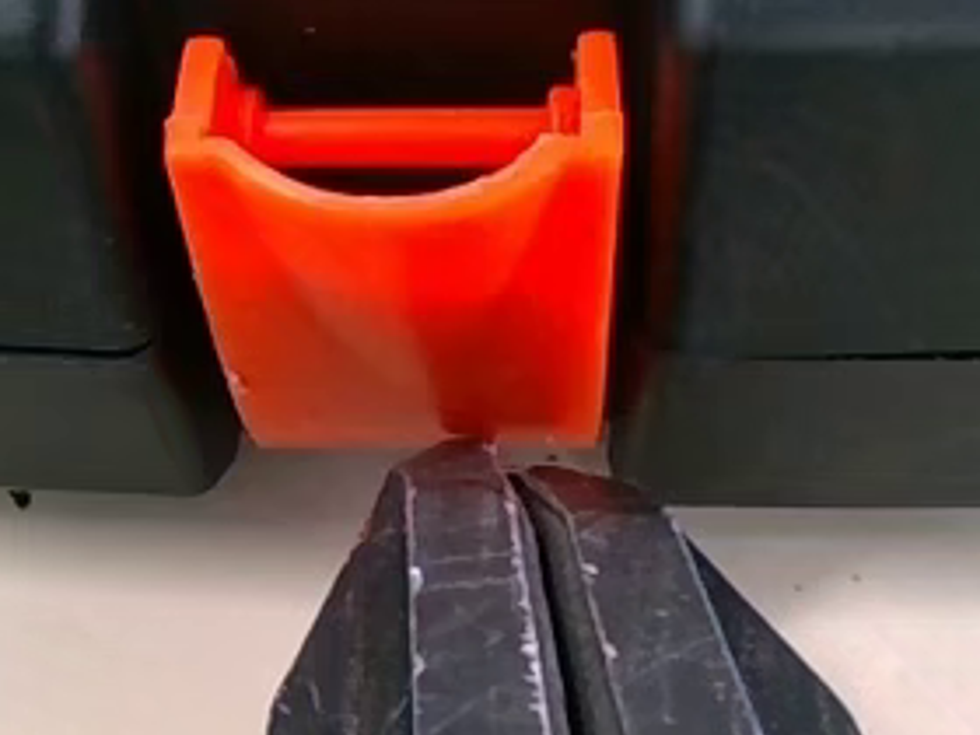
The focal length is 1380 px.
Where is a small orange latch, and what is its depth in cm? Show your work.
Position in the image: (376, 313)
Edges: (191, 242), (615, 237)
Size in pixels = √((615 − 191)² + (242 − 237)²) = 424 px
Actual size ≈ 2.5 cm
Depth = focal length × actual size / size in pixels = 1380 × 2.5 / 424 = 8.1 cm
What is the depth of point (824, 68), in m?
0.071
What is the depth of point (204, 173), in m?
0.078
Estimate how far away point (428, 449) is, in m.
0.093
